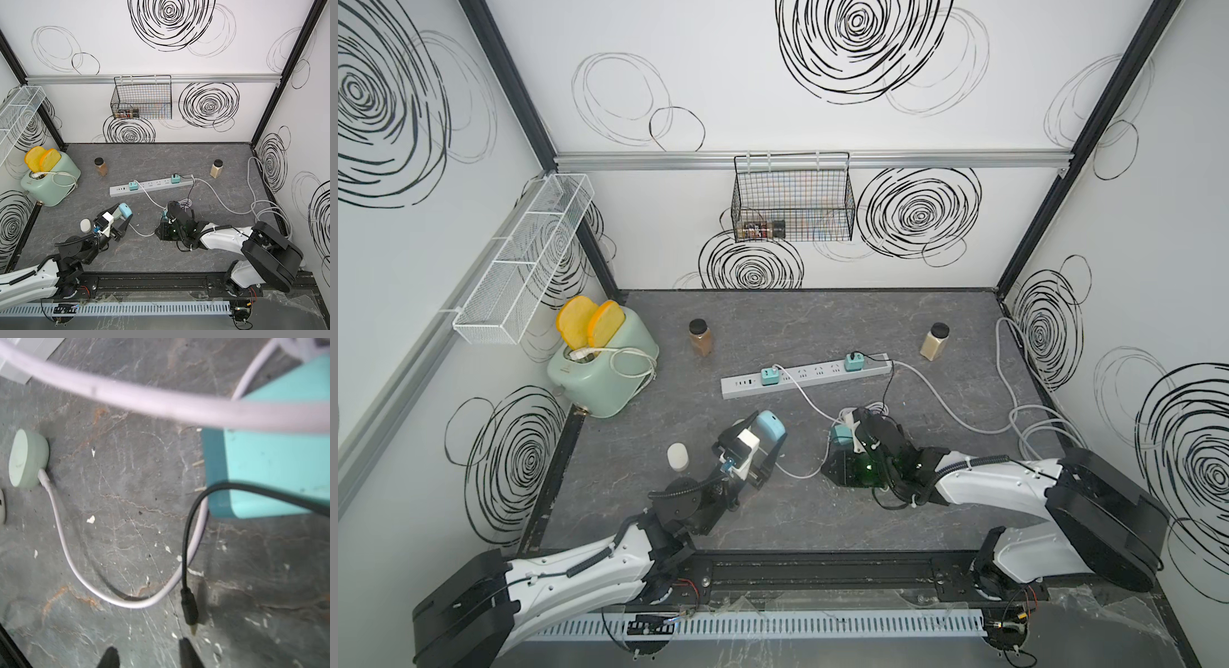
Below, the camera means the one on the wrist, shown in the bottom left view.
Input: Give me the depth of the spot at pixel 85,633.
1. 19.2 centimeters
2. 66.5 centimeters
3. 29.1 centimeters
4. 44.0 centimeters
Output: 1
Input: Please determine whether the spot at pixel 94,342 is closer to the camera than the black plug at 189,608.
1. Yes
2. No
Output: 2
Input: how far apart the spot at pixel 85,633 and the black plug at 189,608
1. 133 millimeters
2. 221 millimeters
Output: 1
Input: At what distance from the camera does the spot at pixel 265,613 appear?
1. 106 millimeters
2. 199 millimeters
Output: 1
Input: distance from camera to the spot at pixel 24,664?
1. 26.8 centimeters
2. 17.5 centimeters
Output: 1
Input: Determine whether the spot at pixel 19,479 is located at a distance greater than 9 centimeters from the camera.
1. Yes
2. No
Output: 1
